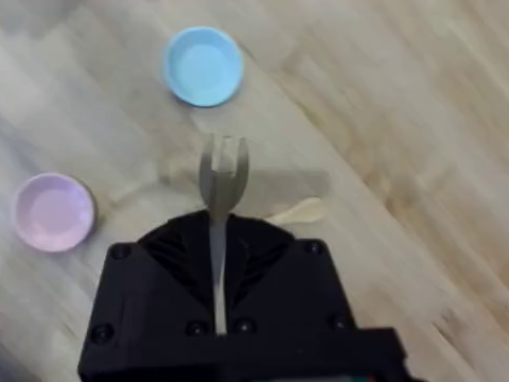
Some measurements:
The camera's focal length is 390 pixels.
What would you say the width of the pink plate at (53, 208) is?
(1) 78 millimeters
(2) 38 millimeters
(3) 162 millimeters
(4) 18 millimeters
(1) 78 millimeters

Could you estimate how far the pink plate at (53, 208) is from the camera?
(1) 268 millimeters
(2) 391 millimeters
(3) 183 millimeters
(2) 391 millimeters

